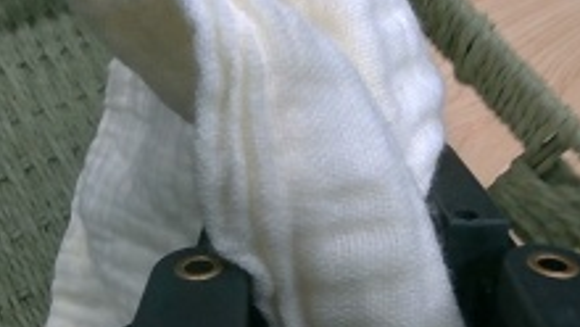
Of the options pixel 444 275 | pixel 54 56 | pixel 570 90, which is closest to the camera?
pixel 444 275

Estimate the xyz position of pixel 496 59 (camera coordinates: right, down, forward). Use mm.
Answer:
(54, -27, 149)

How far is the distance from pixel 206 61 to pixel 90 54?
207 mm

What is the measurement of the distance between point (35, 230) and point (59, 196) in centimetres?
1.6

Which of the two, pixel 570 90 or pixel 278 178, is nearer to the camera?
pixel 278 178

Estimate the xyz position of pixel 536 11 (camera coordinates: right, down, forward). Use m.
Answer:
(0.151, -0.093, 0.351)

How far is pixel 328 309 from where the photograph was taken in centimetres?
7.7

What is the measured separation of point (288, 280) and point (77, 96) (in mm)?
204

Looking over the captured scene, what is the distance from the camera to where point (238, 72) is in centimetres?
7.9

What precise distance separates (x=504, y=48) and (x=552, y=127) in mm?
24

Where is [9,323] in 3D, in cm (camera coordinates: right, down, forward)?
(-9.9, 5.6, 19.9)

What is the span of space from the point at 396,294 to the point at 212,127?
33mm

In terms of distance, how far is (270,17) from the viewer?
3.18 inches

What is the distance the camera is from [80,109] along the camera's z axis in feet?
0.822

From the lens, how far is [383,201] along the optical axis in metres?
0.076

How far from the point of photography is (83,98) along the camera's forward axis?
0.832ft

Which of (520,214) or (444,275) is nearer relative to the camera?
(444,275)

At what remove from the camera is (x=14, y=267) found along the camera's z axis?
20.9 cm

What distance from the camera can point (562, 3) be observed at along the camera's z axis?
36.1cm

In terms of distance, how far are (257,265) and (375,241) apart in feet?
0.055

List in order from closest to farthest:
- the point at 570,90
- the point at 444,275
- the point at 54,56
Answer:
the point at 444,275, the point at 54,56, the point at 570,90

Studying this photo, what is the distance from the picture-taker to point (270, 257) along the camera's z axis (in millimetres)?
78

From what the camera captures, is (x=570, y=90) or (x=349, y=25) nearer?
(x=349, y=25)
